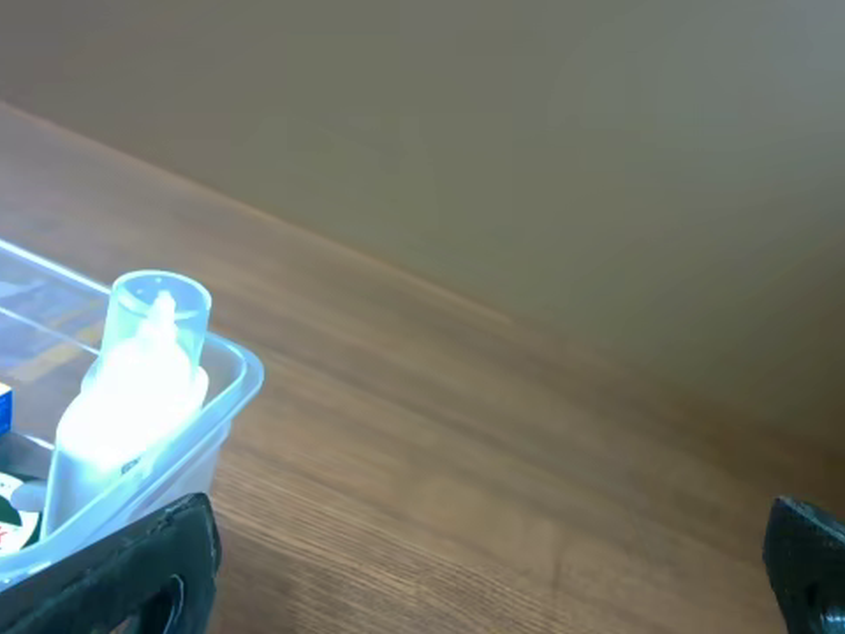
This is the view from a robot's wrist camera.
How far left or right should I steer the arm to line up with the bottle near (125, 397)?
[a] right by 0.128 m [b] left by 0.128 m
b
Along the approach axis only, how far from the fingertips to the bottle near (125, 397)?
[a] 0.089 m [b] 0.043 m
a
